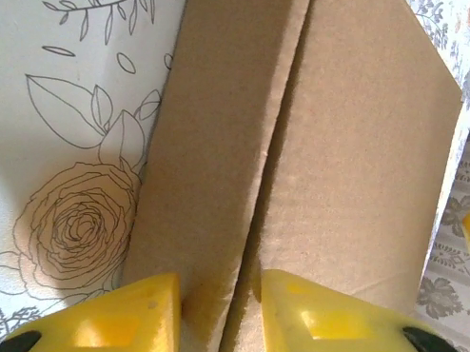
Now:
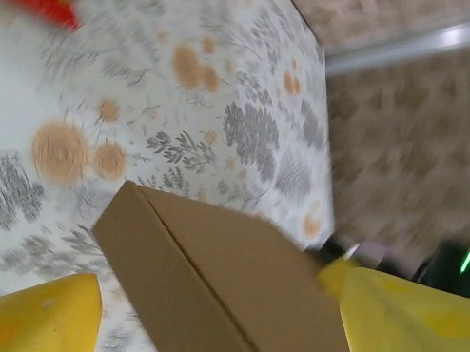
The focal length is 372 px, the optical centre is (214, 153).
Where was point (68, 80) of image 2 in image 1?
[117, 45]
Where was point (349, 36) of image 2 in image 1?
out of view
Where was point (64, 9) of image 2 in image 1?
out of view
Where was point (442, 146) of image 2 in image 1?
out of view
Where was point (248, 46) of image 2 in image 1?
out of view
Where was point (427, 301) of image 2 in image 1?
on the gripper
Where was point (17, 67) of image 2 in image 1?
out of view
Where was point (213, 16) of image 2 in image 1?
out of view
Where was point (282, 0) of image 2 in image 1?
out of view
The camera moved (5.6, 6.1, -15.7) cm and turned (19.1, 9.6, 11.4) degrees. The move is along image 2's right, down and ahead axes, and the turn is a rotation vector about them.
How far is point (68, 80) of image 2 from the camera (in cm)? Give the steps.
In image 1: (117, 45)
Lens distortion: small
Without the rotation = (117, 45) rotated by (-19.1, -9.6, -11.4) degrees = (43, 197)
Shift in y = 197 − 80 = 117 px
Pixels from centre = 197 − 153 = 44 px
Depth = (focal length × move down − pixels from centre × move ahead) / shift = (372 × 6.1 − 44 × (-15.7)) / 117 = (2269.2 − (-690.8)) / 117 = 2960 / 117 = 25.3 cm
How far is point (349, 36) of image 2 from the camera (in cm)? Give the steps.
In image 1: out of view, so can't triangulate
Depth by eye ≈ 79.6 cm
